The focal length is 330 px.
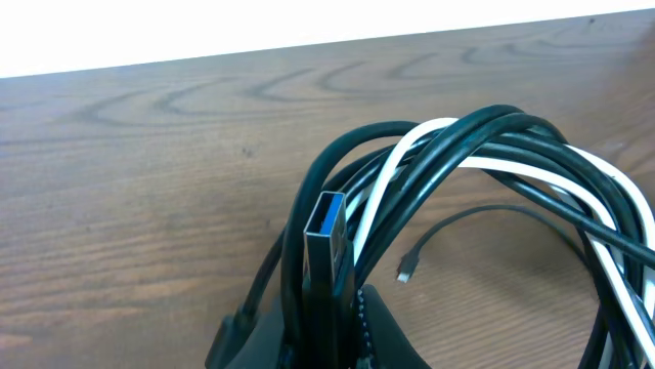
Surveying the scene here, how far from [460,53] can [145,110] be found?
1.505 ft

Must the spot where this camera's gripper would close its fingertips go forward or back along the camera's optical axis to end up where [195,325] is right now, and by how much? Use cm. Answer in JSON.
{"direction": "forward", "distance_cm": 15.8}

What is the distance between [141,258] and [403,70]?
0.406m

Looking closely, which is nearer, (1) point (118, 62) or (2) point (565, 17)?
(1) point (118, 62)

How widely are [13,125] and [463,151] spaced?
480mm

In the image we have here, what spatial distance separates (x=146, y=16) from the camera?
1.343ft

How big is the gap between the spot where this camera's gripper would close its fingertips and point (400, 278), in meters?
0.207

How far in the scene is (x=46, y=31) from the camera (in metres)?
0.389

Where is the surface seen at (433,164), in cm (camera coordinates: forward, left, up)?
(8.9, -2.8, 0.6)

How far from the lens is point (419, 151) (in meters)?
0.096

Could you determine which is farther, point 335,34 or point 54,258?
point 335,34

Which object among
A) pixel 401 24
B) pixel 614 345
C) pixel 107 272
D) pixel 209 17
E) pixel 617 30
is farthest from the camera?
pixel 617 30

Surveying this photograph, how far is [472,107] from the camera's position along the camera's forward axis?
0.441m

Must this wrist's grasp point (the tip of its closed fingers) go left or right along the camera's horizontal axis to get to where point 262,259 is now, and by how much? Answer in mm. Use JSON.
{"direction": "left", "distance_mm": 58}

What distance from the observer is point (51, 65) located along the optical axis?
41.9 cm

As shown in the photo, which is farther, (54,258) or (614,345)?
(54,258)

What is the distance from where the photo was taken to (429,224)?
323 mm

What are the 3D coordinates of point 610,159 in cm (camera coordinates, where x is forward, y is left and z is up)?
(39.7, -33.8, 3.2)

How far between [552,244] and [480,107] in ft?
0.668

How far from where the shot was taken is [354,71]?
1.549 ft

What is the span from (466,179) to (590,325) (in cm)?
16.5

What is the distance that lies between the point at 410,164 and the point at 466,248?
9.91 inches

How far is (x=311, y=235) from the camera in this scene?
6.5cm

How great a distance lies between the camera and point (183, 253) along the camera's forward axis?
0.288 metres

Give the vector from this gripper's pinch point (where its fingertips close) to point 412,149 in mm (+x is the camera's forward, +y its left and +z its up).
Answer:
(1, -25, 44)

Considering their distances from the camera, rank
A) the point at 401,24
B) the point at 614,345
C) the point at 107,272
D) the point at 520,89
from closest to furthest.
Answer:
1. the point at 614,345
2. the point at 107,272
3. the point at 520,89
4. the point at 401,24

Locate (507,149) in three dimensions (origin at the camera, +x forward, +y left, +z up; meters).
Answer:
(0.096, -0.051, 0.011)
